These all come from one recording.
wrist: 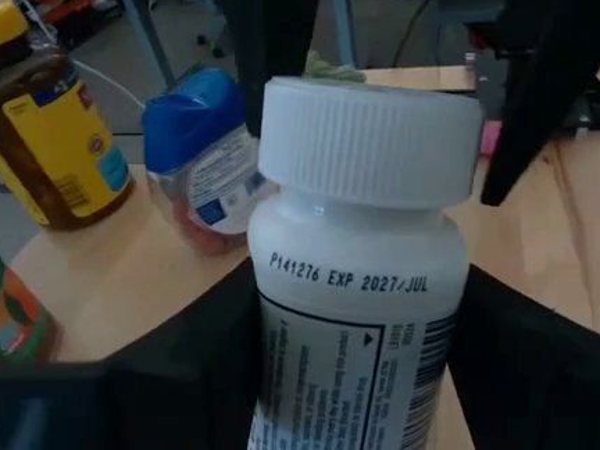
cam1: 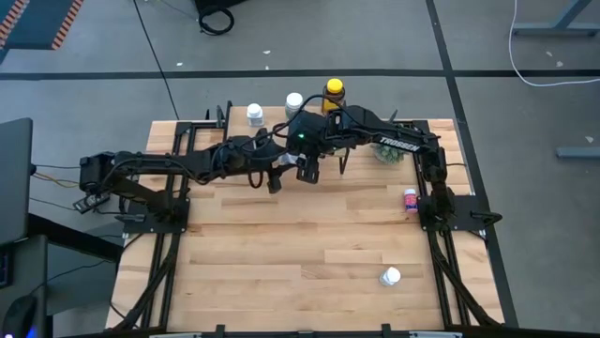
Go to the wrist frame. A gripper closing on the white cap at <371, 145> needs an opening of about 19 mm.
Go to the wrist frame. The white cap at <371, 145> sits 71 mm from the camera.
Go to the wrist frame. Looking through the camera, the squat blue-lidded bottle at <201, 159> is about 219 mm away.
